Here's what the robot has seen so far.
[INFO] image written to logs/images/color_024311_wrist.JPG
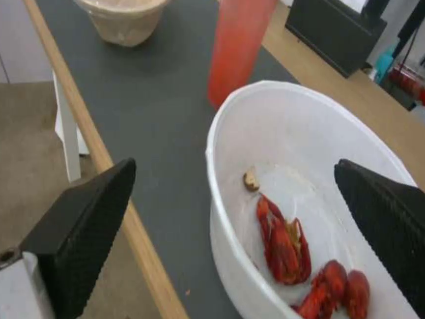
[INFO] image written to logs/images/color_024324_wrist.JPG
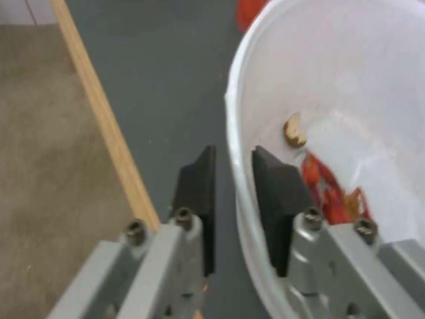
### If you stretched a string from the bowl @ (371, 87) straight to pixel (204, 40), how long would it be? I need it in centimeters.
Approximately 17.9 centimeters

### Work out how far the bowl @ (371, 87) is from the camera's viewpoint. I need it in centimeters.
Approximately 21.7 centimeters

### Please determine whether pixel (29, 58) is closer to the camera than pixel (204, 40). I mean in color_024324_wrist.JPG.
No

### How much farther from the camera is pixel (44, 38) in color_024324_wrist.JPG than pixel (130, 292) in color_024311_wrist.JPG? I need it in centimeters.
36.3 centimeters

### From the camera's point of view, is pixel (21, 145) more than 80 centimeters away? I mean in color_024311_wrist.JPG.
Yes

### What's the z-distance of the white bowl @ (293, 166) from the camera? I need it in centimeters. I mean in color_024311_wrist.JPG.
Approximately 32.0 centimeters

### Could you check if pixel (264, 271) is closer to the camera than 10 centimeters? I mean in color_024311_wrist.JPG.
No

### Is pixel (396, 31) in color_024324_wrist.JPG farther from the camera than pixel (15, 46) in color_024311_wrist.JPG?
No

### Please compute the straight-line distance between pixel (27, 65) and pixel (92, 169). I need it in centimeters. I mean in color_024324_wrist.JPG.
Approximately 61.2 centimeters

